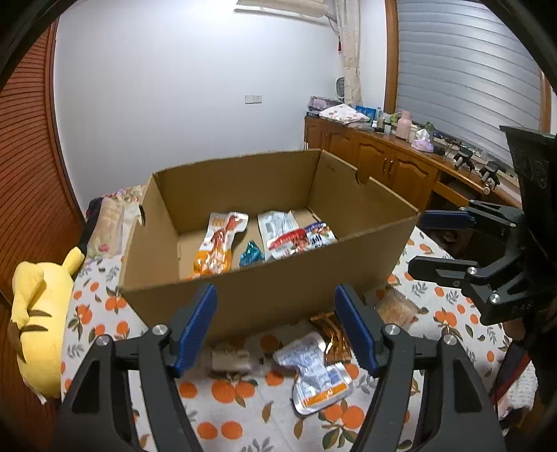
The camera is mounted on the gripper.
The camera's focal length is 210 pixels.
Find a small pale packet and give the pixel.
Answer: (229, 358)
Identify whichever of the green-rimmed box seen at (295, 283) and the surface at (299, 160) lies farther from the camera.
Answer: green-rimmed box not visible
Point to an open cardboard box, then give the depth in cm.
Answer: (278, 295), 18.2 centimeters
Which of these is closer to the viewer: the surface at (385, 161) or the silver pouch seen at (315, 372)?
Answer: the silver pouch seen at (315, 372)
